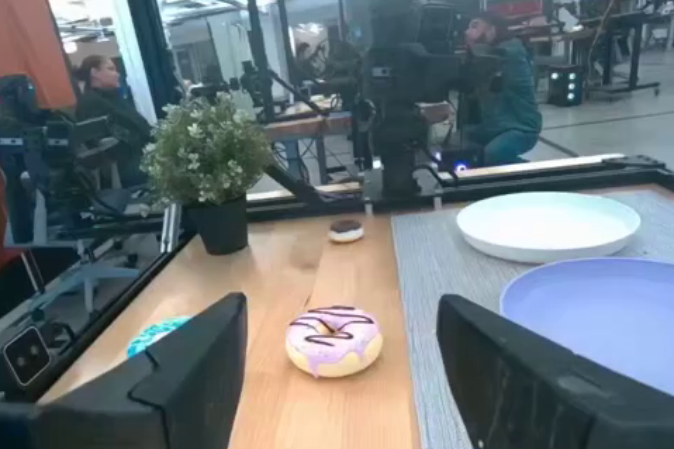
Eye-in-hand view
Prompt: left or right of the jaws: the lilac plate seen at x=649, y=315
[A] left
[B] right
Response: [B]

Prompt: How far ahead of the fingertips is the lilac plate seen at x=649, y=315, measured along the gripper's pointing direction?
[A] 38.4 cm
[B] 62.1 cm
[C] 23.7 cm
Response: [C]

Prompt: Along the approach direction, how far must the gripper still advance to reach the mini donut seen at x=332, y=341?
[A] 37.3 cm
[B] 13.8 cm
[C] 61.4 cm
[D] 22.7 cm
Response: [D]

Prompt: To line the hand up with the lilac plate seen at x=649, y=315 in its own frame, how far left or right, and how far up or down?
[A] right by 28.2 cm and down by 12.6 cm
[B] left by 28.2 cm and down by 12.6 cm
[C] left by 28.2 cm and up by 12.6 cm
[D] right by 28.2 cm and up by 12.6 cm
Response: [A]

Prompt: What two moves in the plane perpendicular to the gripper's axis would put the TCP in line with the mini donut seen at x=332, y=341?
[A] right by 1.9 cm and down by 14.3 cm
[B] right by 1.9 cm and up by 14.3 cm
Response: [A]

